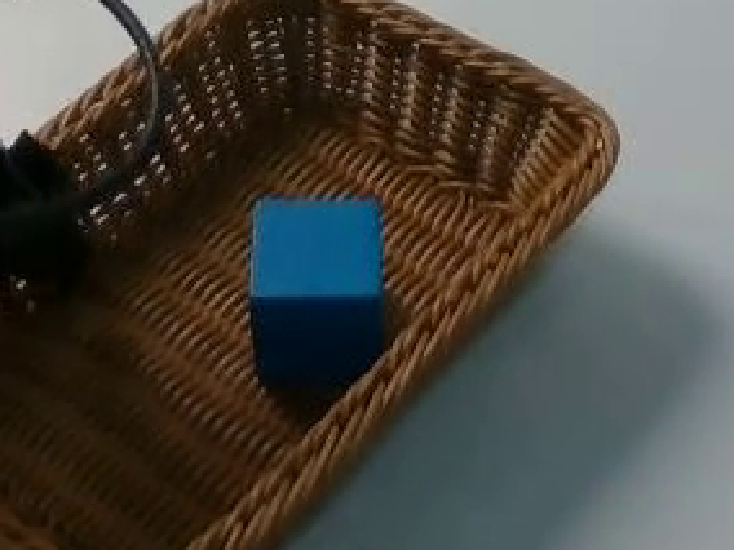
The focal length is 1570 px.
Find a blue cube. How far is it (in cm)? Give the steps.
Location: (314, 285)
Opposite edges: (315, 200), (315, 388)
Span in the image = 388 - 200 = 188 px
Actual span ≈ 7.4 cm
Depth = focal length · actual span / span in the image = 1570 · 7.4 / 188 = 61.8 cm
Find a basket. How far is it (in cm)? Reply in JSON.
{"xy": [94, 432], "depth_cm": 61.5}
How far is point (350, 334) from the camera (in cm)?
59.4
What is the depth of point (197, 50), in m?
0.69
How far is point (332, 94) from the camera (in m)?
0.72
